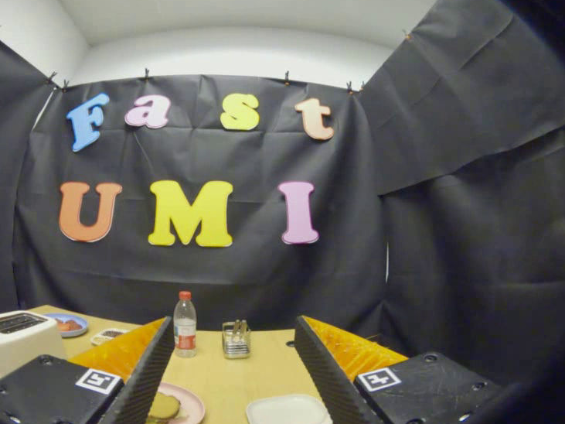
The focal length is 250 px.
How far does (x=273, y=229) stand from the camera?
1.062 meters

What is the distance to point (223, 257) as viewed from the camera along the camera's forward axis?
39.01 inches

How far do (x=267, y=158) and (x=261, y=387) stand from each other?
3.345 feet

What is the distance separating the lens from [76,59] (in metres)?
0.947

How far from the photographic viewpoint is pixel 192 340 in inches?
22.49

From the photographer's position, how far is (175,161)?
1014 mm

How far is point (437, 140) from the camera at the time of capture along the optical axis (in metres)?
0.801

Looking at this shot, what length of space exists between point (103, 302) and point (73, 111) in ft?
3.839

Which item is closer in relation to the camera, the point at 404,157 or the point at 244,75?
the point at 404,157

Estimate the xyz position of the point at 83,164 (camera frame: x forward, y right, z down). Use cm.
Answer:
(88.0, -92.7, -26.2)

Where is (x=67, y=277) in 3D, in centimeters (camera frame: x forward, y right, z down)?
(74.1, -91.4, 34.1)

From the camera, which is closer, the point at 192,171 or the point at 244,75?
the point at 192,171

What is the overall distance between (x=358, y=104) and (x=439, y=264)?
105.9 cm

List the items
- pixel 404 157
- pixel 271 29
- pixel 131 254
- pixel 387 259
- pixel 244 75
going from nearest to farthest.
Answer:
pixel 131 254 < pixel 404 157 < pixel 387 259 < pixel 244 75 < pixel 271 29

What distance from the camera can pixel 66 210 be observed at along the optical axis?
809 millimetres

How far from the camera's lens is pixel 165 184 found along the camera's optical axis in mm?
988

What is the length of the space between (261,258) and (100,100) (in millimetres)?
1280
